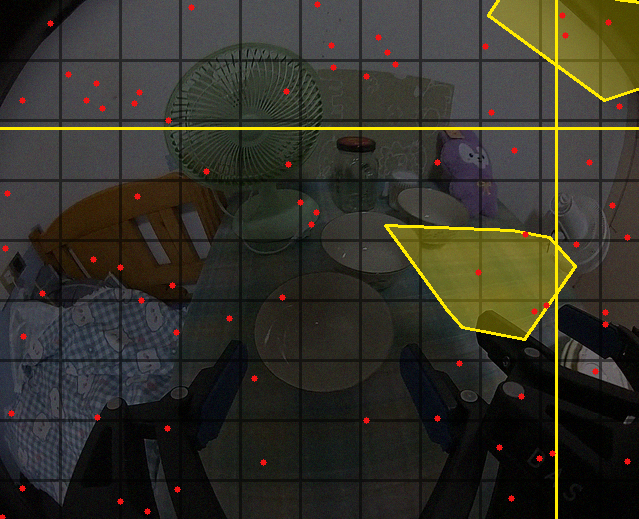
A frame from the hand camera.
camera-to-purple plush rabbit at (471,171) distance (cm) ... 42.1
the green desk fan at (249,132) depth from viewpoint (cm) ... 24.3
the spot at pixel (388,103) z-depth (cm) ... 42.1
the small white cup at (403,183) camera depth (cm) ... 42.8
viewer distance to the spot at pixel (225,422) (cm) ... 21.4
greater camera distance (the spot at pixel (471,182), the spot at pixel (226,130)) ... spot at pixel (471,182)
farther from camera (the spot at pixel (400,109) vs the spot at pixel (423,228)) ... spot at pixel (400,109)
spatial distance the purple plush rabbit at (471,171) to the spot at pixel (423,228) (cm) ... 24.3
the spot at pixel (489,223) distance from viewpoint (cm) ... 44.5
